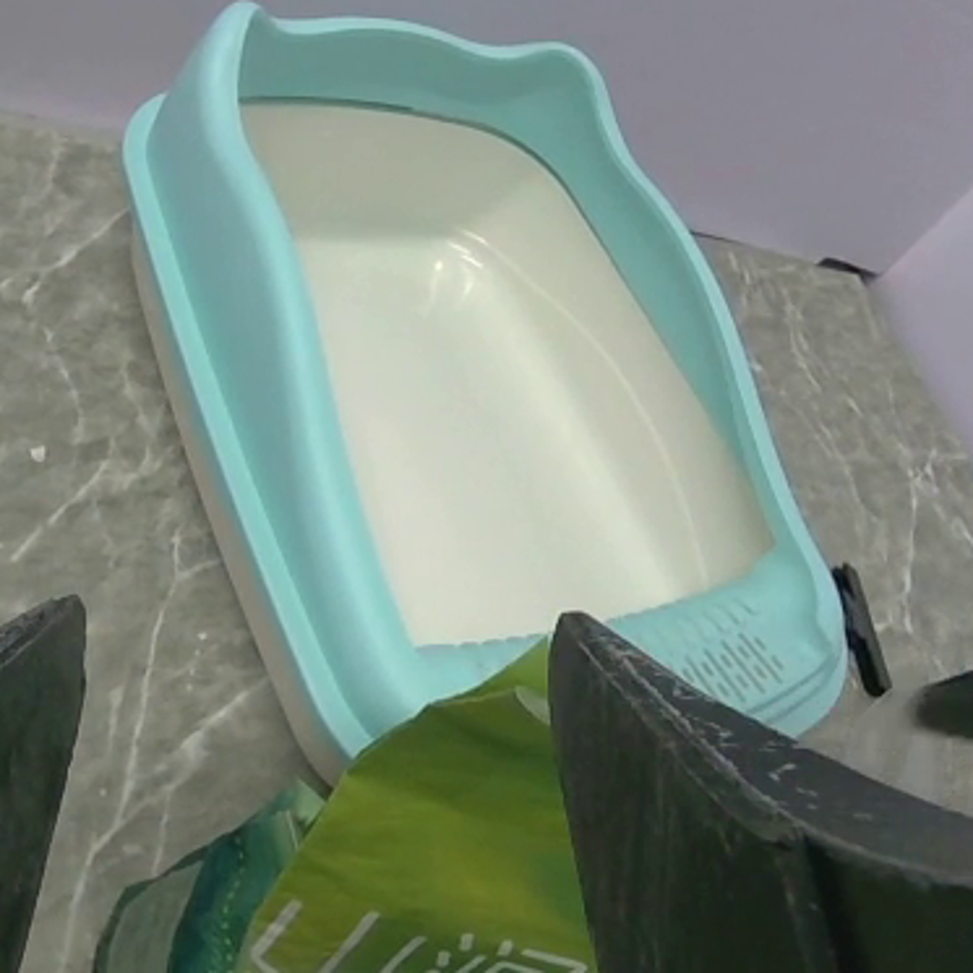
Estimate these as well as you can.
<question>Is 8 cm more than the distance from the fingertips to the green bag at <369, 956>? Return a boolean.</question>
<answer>False</answer>
